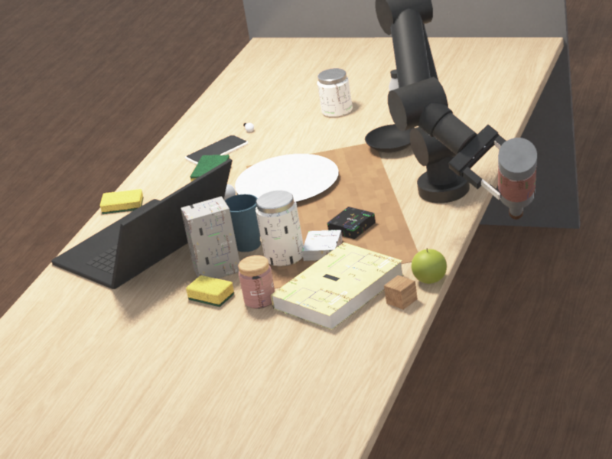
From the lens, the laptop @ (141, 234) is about 10.4 feet away.
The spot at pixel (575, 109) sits 16.7 feet from the camera.
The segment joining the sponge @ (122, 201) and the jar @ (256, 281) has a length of 2.1 feet.
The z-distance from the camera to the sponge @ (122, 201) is 11.7 feet.
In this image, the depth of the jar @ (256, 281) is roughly 10.0 feet.
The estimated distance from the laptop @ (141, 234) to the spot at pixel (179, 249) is 0.6 feet.
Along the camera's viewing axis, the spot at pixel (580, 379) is 12.3 feet out.
